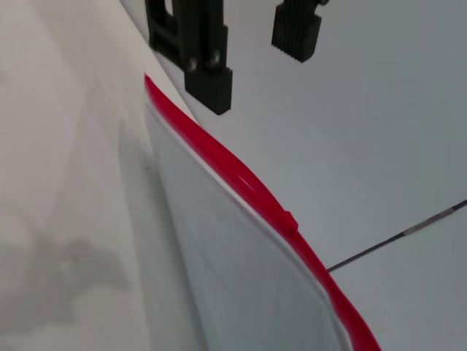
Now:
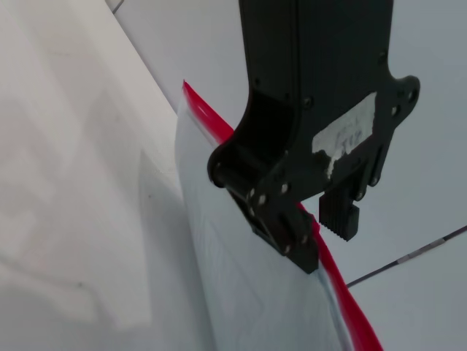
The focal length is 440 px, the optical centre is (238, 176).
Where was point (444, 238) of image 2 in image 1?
[453, 208]
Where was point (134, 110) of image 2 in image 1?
[128, 79]
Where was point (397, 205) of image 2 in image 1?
[404, 174]
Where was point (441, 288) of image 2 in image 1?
[448, 259]
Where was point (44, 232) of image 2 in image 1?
[35, 204]
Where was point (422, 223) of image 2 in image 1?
[430, 193]
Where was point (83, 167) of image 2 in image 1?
[75, 137]
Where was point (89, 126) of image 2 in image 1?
[80, 95]
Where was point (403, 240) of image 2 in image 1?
[409, 211]
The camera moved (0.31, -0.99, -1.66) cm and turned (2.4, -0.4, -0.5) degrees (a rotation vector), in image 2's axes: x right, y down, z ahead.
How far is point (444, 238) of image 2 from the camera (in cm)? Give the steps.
Match in image 1: (453, 208)
Lens distortion: small
Without the rotation = (453, 208) rotated by (-2.4, 0.4, 0.5) degrees = (457, 229)
Shift in x = 457 − 444 = 13 px
Pixels from centre = 457 − 238 = 219 px
Depth = (focal length × move right − pixels from centre × move ahead) / shift = (440 × 0.31 − 219 × (-1.66)) / 13 = (136.4 − (-363.54)) / 13 = 499.94 / 13 = 38.5 cm
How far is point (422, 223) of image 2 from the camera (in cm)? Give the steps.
Match in image 1: (430, 193)
Lens distortion: small
Without the rotation = (430, 193) rotated by (-2.4, 0.4, 0.5) degrees = (434, 213)
Shift in x = 434 − 422 = 12 px
Pixels from centre = 434 − 238 = 196 px
Depth = (focal length × move right − pixels from centre × move ahead) / shift = (440 × 0.31 − 196 × (-1.66)) / 12 = (136.4 − (-325.36)) / 12 = 461.76 / 12 = 38.5 cm
